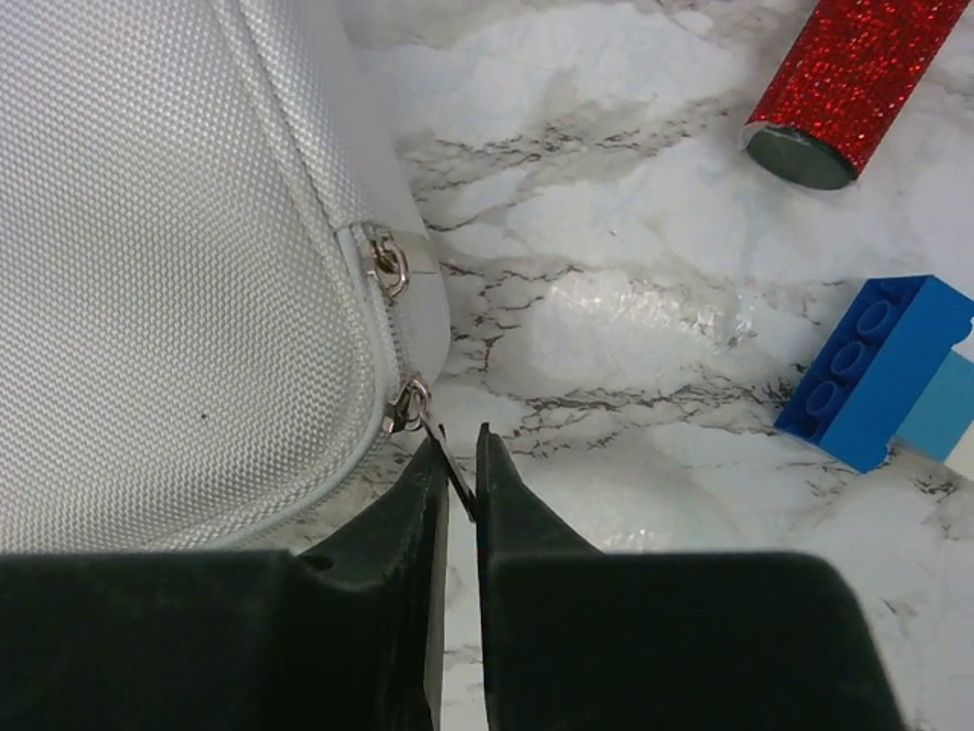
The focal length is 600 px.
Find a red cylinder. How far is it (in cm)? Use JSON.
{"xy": [849, 72], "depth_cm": 17.5}
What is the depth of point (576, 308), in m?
0.217
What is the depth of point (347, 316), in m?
0.130
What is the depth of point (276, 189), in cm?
12.6
